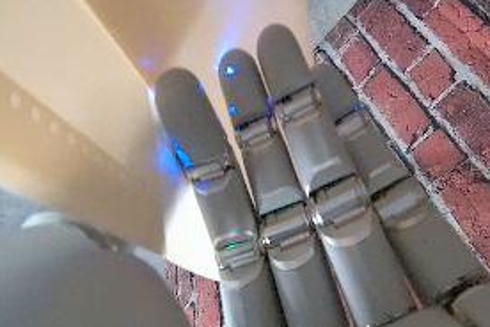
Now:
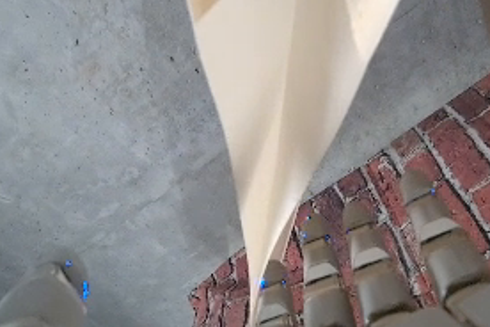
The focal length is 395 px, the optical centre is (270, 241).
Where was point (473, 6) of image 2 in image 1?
out of view
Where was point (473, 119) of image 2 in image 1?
out of view
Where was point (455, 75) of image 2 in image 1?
out of view
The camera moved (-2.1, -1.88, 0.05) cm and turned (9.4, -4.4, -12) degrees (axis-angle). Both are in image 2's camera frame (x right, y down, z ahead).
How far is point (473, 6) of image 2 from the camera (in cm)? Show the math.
Match in image 1: out of view, so can't triangulate
Estimated depth ≈ 82.4 cm
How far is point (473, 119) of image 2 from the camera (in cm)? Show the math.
Match in image 1: out of view, so can't triangulate
Estimated depth ≈ 77.8 cm
